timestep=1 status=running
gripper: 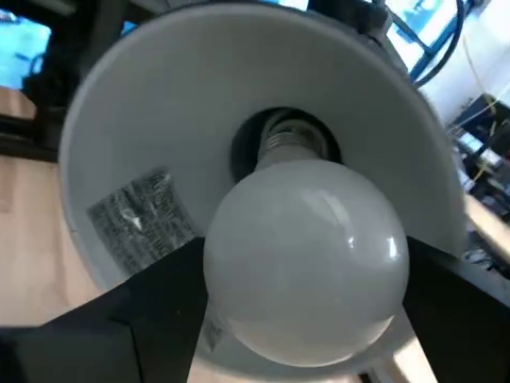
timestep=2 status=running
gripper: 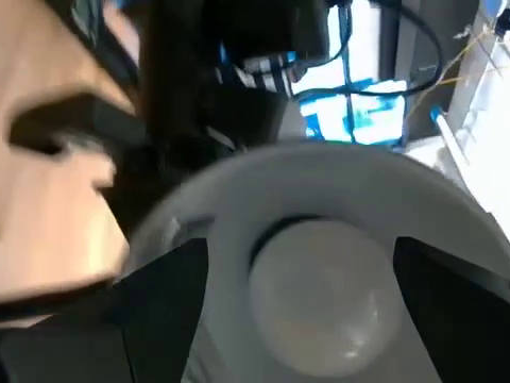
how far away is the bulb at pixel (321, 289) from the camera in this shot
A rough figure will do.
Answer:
0.14 meters
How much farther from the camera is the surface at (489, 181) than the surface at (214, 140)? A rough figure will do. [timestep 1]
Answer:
2.76 meters
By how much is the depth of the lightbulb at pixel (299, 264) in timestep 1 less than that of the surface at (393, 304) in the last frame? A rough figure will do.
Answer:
0.06 meters
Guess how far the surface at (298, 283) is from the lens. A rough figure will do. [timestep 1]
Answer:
0.08 meters
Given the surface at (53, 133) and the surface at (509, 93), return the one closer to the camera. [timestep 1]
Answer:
The surface at (53, 133)
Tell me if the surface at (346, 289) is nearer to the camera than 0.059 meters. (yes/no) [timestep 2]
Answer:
No
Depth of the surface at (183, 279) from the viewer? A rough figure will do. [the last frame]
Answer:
0.08 meters
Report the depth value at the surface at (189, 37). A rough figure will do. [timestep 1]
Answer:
0.12 meters
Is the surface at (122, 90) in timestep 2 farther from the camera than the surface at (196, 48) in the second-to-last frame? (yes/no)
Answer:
Yes
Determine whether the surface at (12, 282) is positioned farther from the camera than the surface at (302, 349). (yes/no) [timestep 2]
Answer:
Yes
